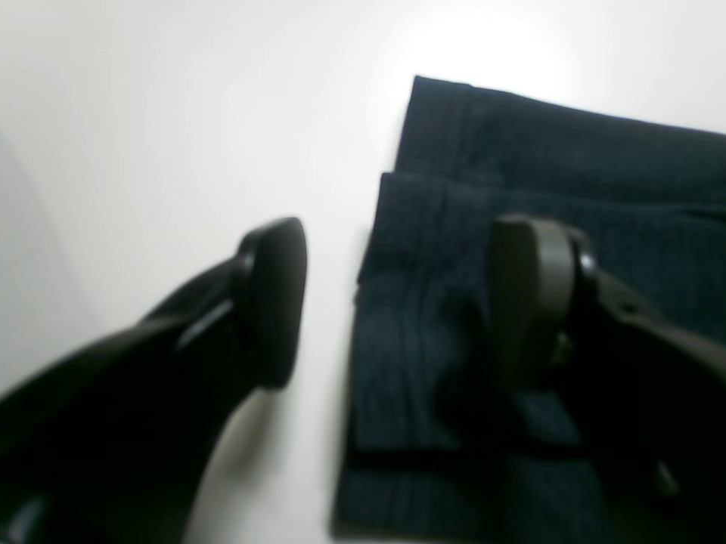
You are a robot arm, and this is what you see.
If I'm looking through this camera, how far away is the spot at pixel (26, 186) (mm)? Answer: around 172 mm
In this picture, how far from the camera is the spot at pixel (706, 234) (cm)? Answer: around 13.2 cm
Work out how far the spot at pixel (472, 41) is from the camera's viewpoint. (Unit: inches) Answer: around 6.3 in
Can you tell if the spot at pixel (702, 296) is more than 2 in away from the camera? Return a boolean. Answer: true
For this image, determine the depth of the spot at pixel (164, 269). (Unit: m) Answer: around 0.158 m
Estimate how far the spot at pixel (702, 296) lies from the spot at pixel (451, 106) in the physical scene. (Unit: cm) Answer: around 10.7 cm
